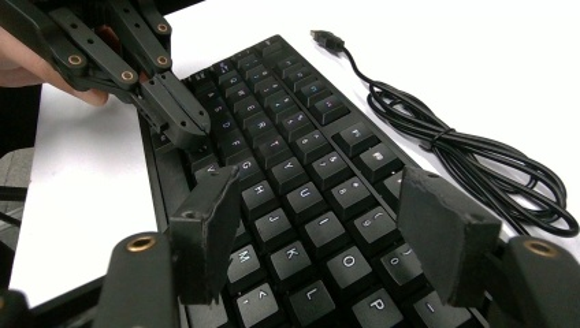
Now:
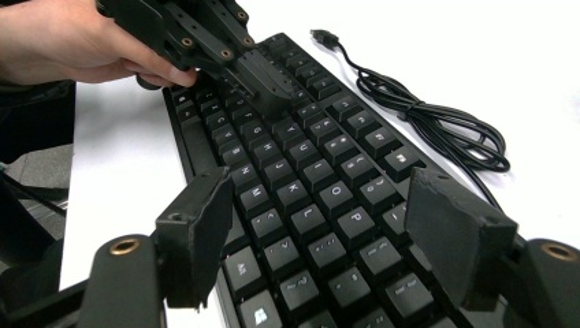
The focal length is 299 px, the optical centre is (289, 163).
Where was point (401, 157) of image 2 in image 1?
hidden
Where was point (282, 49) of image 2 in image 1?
[278, 57]
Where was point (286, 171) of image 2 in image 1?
[282, 226]
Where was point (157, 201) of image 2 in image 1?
hidden
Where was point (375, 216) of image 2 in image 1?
[402, 301]
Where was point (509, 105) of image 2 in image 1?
[560, 134]
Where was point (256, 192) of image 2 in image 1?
[243, 254]
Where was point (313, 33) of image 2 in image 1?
[314, 35]
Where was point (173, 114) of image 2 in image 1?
[147, 135]
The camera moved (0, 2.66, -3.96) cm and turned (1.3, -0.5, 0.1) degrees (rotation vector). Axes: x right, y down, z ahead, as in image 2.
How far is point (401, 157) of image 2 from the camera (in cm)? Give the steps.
Same point in image 1: hidden, so can't triangulate
Depth by eye: about 15.9 cm
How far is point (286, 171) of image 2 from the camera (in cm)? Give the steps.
Same point in image 1: (282, 226)
Lens distortion: small
Corrected for the turn = (282, 226) rotated by (-1.3, 0.5, -0.1) degrees = (285, 233)
Parallax in y = 233 - 171 = 62 px
Pixels from centre = 233 - 163 = 70 px
Depth = (focal length * move down - pixels from centre * move ahead) / parallax = (299 * 2.66 - 70 * (-3.96)) / 62 = (795.34 - (-277.2)) / 62 = 1072.54 / 62 = 17.3 cm
